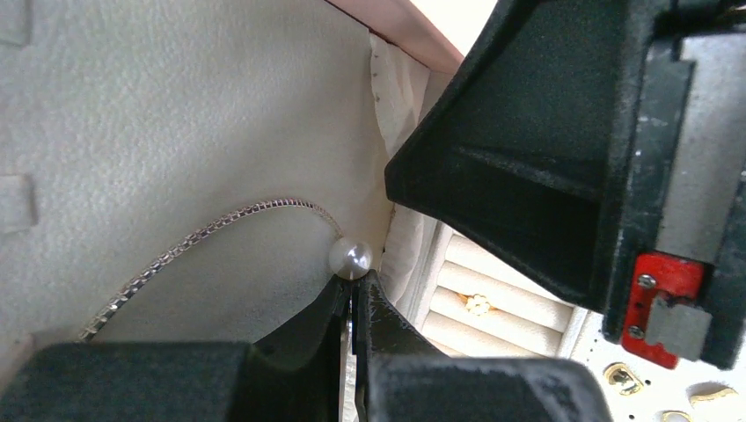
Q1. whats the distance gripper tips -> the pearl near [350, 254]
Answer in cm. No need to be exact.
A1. 2

